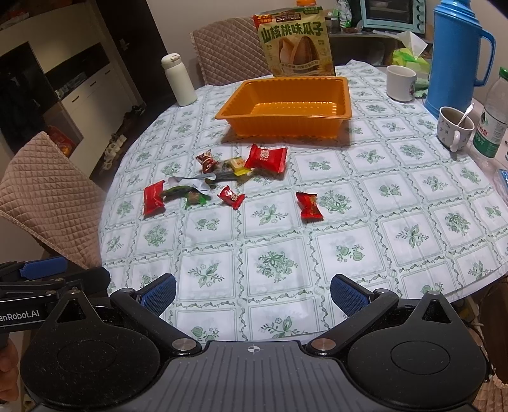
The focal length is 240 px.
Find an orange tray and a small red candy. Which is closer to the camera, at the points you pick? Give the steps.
Orange tray: at (279, 106), depth ≈ 56.6 cm
Small red candy: at (309, 212), depth ≈ 34.3 cm
Comparison: 34.3 < 56.6
Closer: small red candy
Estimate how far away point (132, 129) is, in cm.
250.6
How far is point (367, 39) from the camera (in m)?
1.058
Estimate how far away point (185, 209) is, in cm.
41.9
